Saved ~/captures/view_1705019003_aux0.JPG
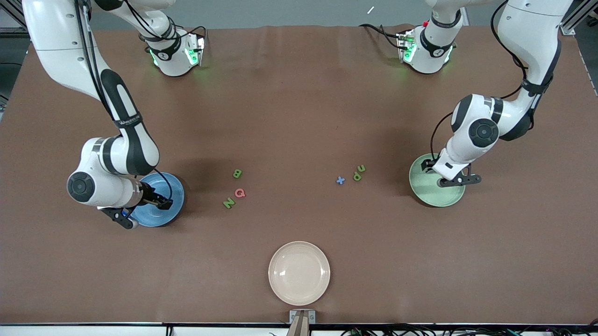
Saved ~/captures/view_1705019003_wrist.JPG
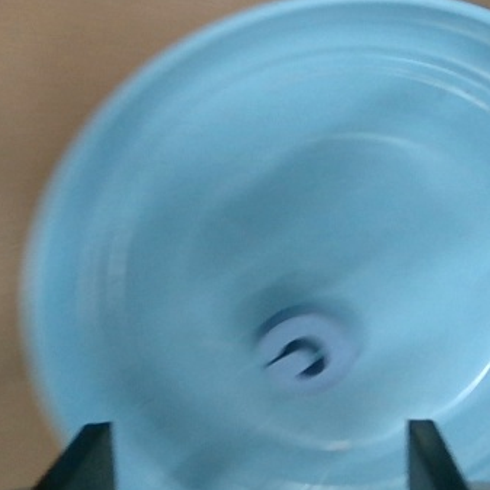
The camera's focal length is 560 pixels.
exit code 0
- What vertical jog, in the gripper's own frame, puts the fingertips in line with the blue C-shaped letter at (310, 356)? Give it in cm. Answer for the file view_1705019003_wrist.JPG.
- 1.5 centimeters up
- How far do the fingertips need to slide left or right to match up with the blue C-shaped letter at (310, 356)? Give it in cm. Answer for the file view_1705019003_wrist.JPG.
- 1.5 centimeters right
